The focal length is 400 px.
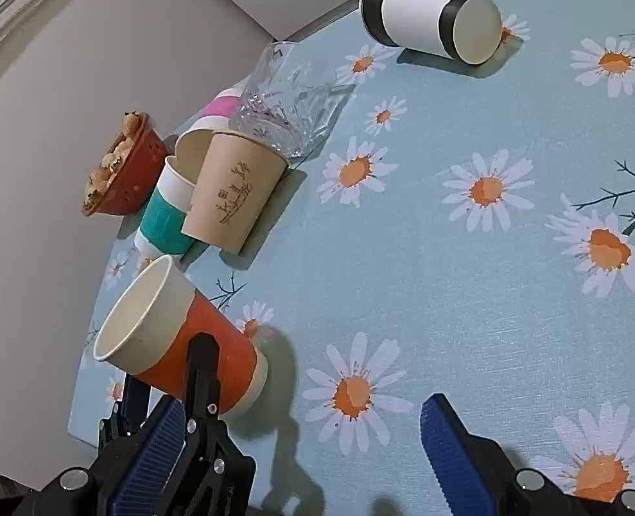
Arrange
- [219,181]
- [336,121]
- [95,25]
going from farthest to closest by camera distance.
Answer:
[95,25], [336,121], [219,181]

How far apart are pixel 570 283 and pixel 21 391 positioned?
859 mm

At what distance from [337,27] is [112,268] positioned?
46.1 centimetres

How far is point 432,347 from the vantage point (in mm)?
184

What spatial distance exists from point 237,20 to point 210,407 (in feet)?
5.465

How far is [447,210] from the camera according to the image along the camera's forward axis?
21.3cm

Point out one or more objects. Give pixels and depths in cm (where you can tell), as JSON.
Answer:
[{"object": "clear glass", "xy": [289, 101]}, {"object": "tan cup", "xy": [234, 191], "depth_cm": 28.9}]

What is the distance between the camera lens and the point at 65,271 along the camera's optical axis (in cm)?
72.9

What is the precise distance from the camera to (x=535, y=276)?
165mm

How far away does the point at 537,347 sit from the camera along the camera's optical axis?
150 mm

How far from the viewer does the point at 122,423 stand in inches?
8.34

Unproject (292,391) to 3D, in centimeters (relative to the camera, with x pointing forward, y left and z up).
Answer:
(22.6, 1.5, -8.0)

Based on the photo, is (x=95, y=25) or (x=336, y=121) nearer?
(x=336, y=121)

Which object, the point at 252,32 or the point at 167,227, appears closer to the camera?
the point at 167,227

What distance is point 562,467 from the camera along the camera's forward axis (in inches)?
4.67

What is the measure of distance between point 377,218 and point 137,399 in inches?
7.53

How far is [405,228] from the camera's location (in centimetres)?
22.7

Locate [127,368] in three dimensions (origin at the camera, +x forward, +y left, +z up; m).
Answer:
(0.190, 0.103, -0.058)
